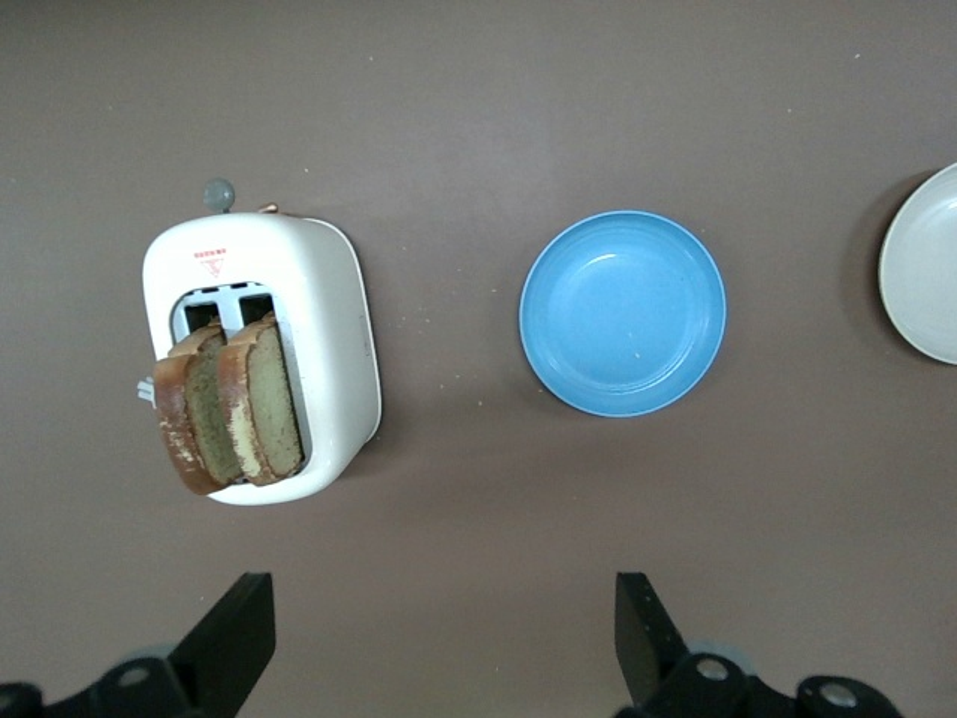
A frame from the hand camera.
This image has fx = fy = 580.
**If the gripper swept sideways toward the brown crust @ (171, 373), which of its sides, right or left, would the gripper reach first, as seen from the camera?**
right

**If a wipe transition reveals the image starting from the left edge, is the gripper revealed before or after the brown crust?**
after

